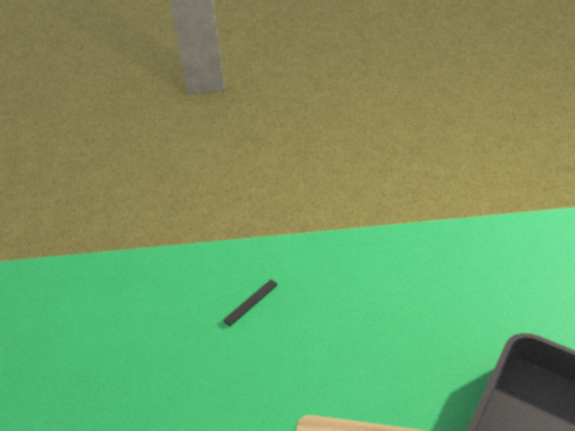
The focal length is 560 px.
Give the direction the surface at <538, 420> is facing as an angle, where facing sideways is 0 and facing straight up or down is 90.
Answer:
90°.
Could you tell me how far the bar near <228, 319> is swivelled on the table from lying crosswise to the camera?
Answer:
49°.
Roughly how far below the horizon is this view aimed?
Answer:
40°.
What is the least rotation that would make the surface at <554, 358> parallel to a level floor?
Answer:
90°.
